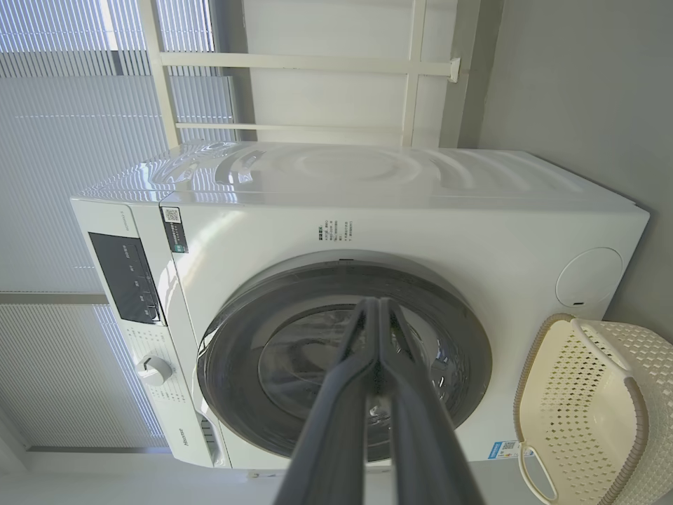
the point at (557, 254)–the point at (411, 160) distance (centimetres) = 28.1
dist the point at (144, 97) to the point at (92, 121) (centimetres) = 19.5
spatial distance the point at (238, 169) to the point at (261, 19) (centimetres) = 71.3
estimated depth of the point at (92, 121) (centimetres) = 112.3
measured depth of the point at (411, 160) (centimetres) = 59.4
the point at (557, 254) distance to camera (centimetres) = 44.0
camera range to the point at (144, 97) (centimetres) = 108.6
closest to lens, the point at (261, 19) or the point at (238, 169) = point at (238, 169)
